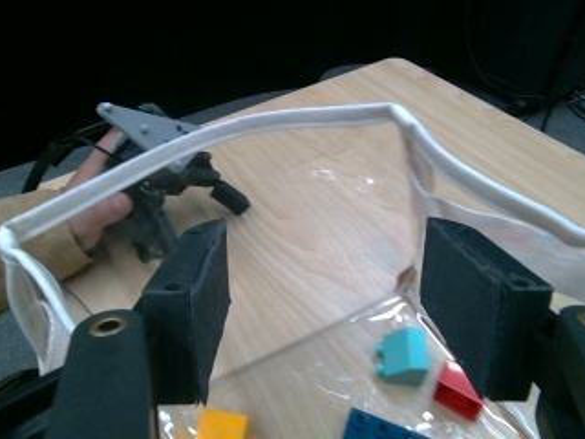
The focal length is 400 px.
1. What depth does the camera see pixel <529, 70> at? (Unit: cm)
About 144.0 cm.
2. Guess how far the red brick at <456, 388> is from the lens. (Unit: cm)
About 26.0 cm.
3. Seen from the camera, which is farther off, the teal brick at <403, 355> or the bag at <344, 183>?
The bag.
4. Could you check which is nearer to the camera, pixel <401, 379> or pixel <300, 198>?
Pixel <401, 379>.
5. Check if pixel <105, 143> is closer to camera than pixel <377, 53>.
Yes.
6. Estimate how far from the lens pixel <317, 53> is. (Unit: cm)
About 150.8 cm.
